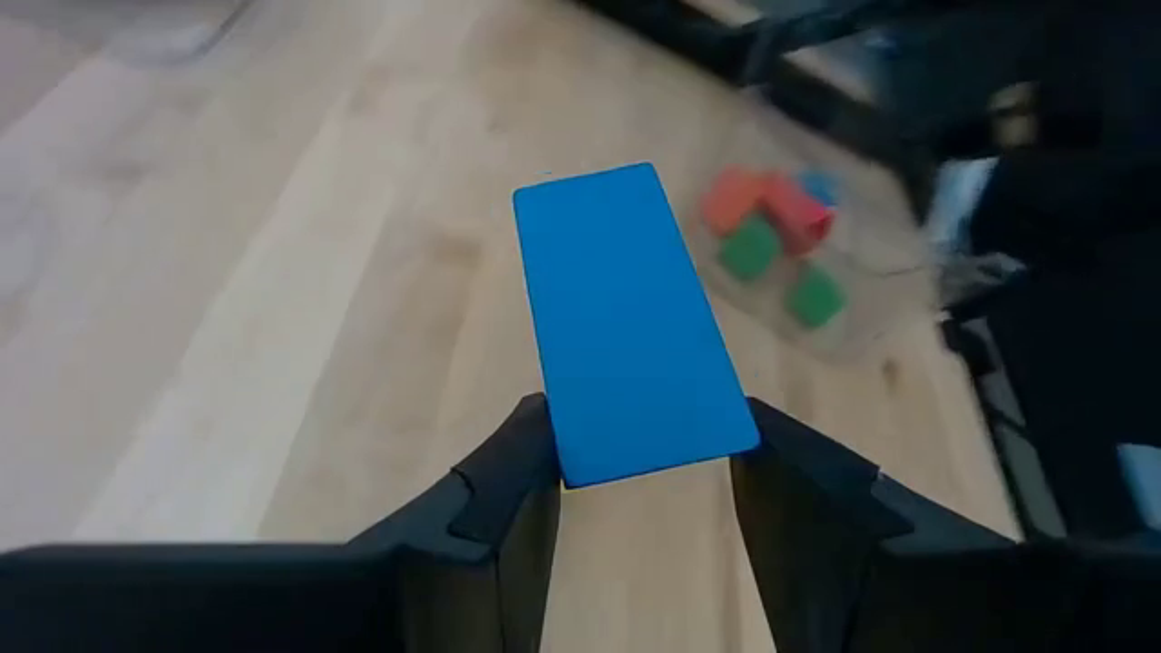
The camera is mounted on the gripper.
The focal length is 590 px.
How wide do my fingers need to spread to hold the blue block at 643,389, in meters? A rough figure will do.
0.03

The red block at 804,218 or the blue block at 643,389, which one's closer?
blue block

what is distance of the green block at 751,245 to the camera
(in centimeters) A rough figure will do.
38

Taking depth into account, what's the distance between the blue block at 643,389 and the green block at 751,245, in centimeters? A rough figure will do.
31

